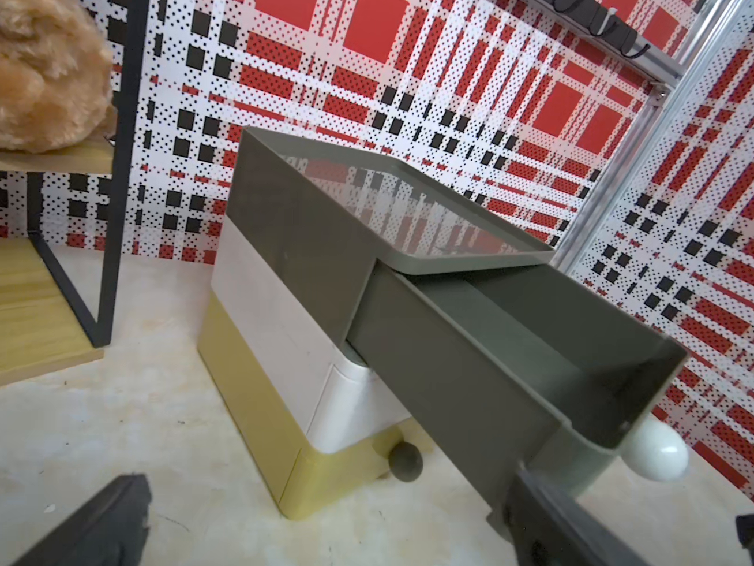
Camera's view: is leftward or rightward the way to push the yellow tier at (246, 380) so it ends up touching the dark knob at (405, 462)? -> rightward
If the yellow tier at (246, 380) and the dark knob at (405, 462) exchange spots in this image, where does the dark knob at (405, 462) sit relative to the yellow tier at (246, 380), left or right? -> left
